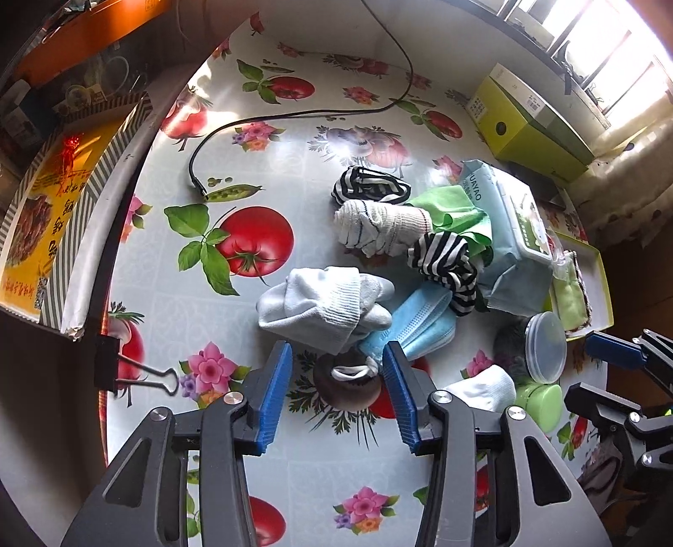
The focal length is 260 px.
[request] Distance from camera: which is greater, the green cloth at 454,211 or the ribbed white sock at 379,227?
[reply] the green cloth
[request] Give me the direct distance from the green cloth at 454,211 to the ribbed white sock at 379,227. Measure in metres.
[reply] around 0.095 m
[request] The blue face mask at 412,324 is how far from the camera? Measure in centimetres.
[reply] around 19.1 cm
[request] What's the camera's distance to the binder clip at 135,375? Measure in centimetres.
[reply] around 15.8 cm
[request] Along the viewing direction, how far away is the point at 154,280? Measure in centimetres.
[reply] around 18.5 cm
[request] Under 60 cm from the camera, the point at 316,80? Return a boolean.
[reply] true
